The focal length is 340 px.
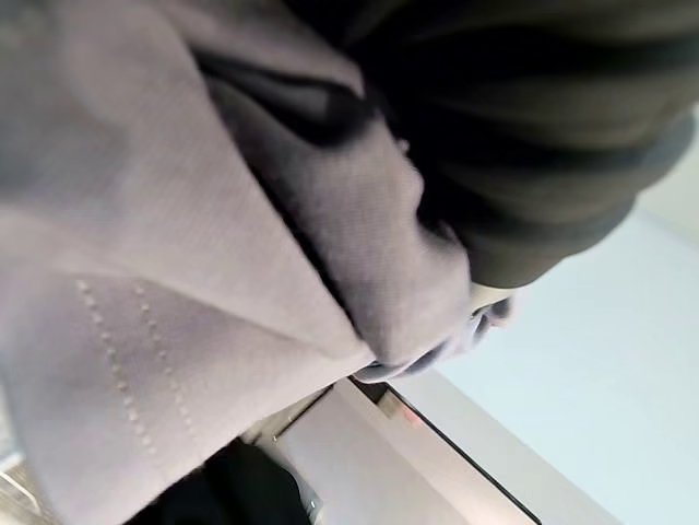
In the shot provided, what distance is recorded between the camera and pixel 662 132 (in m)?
0.05

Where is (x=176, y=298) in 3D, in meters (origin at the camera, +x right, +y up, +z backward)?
(-0.031, -0.003, -0.059)

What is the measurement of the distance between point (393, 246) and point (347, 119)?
2.2 centimetres

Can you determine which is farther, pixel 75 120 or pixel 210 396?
pixel 210 396

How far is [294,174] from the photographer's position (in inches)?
2.14

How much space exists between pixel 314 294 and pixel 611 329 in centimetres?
104.6

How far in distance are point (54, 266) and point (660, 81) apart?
0.292 feet

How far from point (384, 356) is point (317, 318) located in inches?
0.74

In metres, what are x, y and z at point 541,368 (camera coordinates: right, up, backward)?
(0.471, -0.220, -0.879)

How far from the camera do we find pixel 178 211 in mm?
48

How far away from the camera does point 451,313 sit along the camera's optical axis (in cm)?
7.5

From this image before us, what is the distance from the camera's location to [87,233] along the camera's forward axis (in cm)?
4.5

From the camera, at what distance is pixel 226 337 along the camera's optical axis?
63 millimetres

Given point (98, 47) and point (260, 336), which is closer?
point (98, 47)

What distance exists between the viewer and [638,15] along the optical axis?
0.04 m

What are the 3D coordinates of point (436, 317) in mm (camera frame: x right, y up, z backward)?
(17, -7, -72)

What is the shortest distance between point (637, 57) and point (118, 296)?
0.08 meters

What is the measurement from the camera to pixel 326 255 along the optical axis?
6.2cm

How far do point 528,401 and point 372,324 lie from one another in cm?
93.6

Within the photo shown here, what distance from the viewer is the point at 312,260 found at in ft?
0.21

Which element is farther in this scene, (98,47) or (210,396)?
(210,396)
